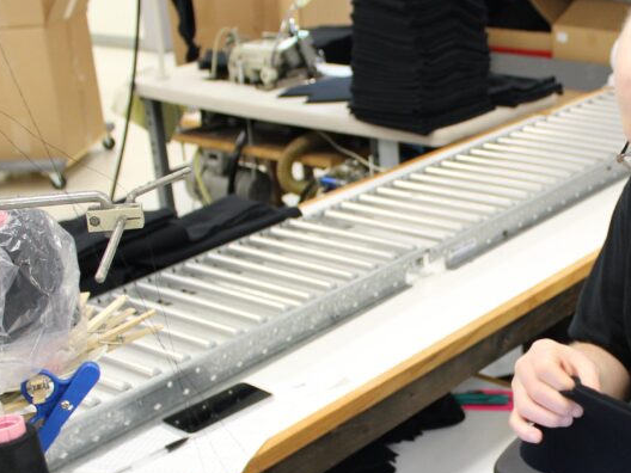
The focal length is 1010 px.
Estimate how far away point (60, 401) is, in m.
1.244
